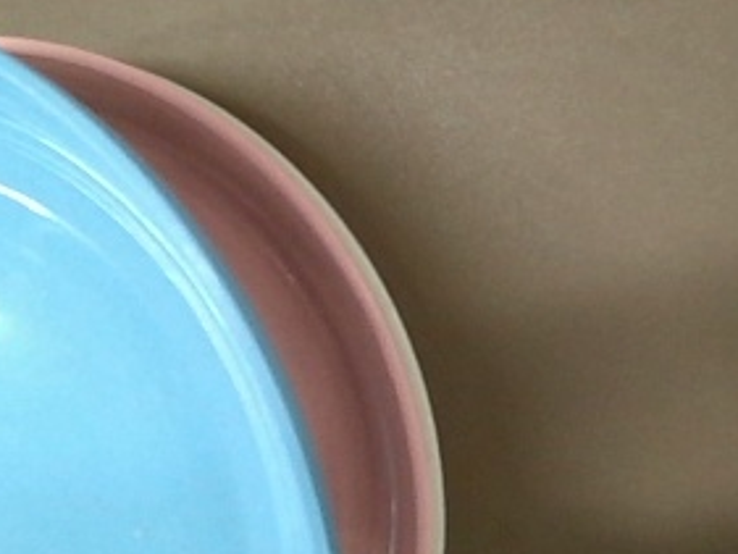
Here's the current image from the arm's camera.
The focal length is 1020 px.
How far apart are point (437,213) and point (523,371) in real space, point to point? In inches, please.
It's about 1.6 inches.
What is the distance between the camera and point (379,19)? In inches, please.
That's 9.0 inches.
Which object, point (523,371) or point (108,206), has more distance to the camera?
Point (523,371) sits farther back.
how far is it point (379,19) to point (122,489)
In inches, please.
About 4.7 inches.
What distance separates point (122,363) from point (90,87)? In inches, please.
approx 2.9 inches
Work out how far point (122,489) is from the camera's viewpoint. In inches, please.
That's 6.7 inches.
camera to point (437,213) distance pls
In inches, please.
It's about 9.0 inches away.
Distance from camera: which is greater, point (90,87) or point (122,363)?
Point (90,87), it's more distant.
